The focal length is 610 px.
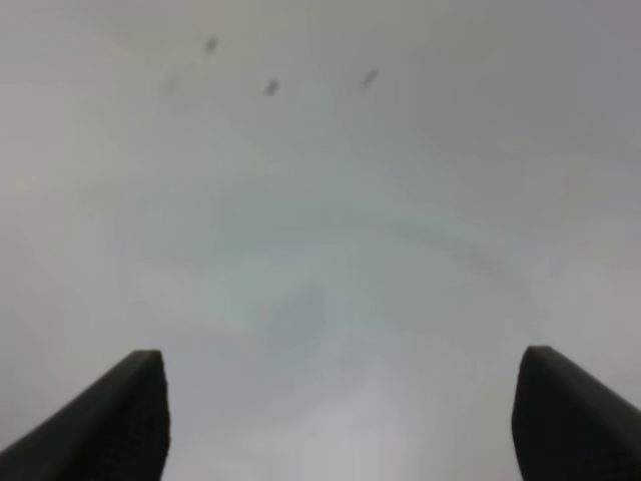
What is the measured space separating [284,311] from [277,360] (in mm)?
19

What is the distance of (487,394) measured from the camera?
22.6 centimetres

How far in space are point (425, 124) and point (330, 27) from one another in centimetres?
4.1

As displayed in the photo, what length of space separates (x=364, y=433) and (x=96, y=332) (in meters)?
0.102

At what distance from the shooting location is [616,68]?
186 millimetres

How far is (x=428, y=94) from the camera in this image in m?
0.182

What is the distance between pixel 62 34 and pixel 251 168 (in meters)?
0.062

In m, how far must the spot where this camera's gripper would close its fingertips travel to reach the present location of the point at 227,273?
0.084

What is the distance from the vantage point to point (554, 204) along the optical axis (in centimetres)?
20.2

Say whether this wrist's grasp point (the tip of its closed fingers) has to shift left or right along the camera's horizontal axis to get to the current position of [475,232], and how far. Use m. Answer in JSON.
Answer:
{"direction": "right", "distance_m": 0.046}

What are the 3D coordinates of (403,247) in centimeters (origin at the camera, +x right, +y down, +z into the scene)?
(2.6, 0.1, 20.1)

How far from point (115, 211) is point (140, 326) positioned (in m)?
0.040

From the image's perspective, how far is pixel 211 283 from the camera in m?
0.198

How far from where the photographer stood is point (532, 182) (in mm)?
198

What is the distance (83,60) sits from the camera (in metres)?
0.168

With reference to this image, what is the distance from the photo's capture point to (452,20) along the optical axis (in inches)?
6.88

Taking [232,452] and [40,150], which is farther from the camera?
[232,452]

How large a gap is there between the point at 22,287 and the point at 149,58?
0.269 feet

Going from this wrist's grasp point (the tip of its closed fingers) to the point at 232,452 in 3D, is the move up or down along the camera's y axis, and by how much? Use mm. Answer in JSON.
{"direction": "down", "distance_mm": 46}

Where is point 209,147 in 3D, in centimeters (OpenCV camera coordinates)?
(-3.4, -2.9, 18.1)

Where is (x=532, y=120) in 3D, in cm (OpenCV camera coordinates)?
(6.4, -3.8, 18.9)

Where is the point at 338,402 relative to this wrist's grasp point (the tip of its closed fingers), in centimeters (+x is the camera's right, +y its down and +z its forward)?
(0.1, 2.7, 9.6)

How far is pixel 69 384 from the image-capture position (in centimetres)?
20.6
